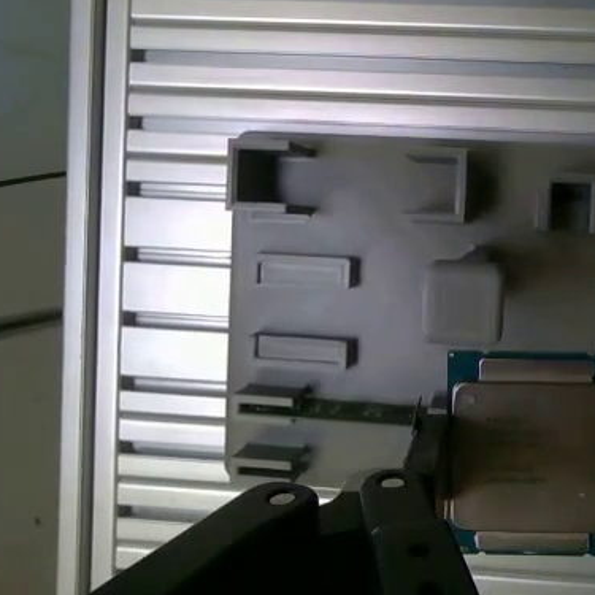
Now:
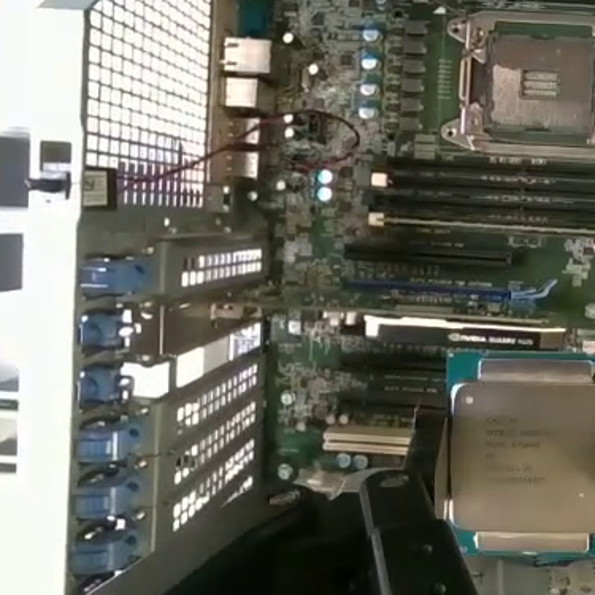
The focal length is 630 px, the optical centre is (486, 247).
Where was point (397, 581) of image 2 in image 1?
on the gripper
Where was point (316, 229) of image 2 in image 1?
out of view
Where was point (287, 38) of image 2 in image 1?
out of view
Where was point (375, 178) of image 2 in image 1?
out of view
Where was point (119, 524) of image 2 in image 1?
out of view
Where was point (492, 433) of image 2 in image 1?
moved
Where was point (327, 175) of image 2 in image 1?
out of view
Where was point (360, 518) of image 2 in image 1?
on the gripper
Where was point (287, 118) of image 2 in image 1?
out of view
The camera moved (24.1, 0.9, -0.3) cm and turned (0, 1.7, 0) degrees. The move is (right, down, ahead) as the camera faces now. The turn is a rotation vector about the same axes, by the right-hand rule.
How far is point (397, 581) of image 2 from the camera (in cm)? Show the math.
Same point in image 1: it moves with the camera, so can't triangulate
Depth by eye ~ 8.0 cm
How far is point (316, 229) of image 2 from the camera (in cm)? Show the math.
Same point in image 1: out of view, so can't triangulate
Depth by eye ~ 34.4 cm
